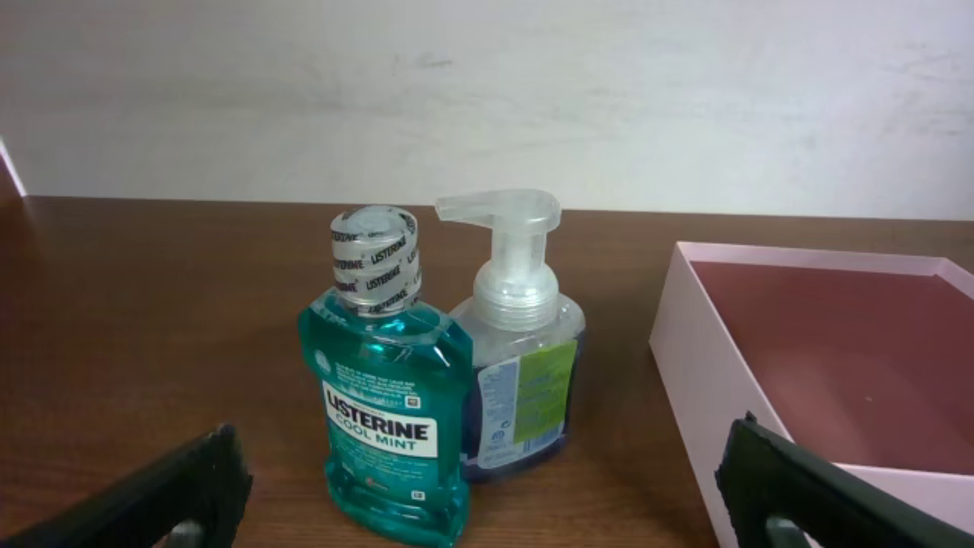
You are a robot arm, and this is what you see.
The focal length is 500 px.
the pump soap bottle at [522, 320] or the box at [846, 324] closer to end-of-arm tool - The pump soap bottle
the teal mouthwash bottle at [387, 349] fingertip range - 10 centimetres
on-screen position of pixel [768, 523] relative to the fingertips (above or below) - Below
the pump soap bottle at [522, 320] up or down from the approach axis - Down
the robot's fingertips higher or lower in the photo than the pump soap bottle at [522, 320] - Lower
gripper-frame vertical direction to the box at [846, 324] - Down
